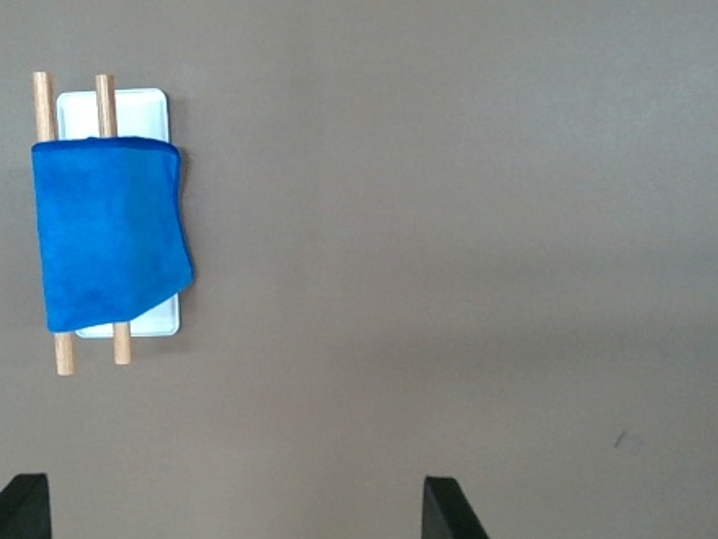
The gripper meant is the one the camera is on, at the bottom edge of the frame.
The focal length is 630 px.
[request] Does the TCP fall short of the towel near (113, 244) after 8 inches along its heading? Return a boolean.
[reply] true
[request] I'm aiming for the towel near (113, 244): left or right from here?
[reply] left
